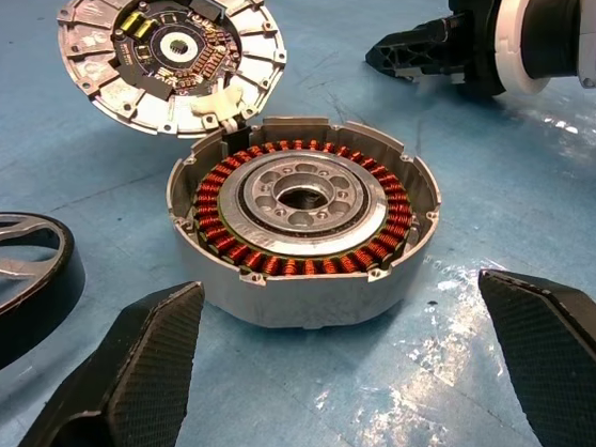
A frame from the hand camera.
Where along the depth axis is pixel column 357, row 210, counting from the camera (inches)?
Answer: Pixel column 357, row 210 sits about 5.9 inches away.
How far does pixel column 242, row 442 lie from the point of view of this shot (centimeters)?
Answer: Roughly 11.9 centimeters from the viewpoint.
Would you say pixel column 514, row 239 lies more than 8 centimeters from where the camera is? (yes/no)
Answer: yes
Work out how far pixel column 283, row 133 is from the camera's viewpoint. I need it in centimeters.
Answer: That's 18.5 centimeters.
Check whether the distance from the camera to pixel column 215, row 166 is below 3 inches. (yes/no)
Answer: no
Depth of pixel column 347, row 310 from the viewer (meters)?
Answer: Its depth is about 0.130 meters.
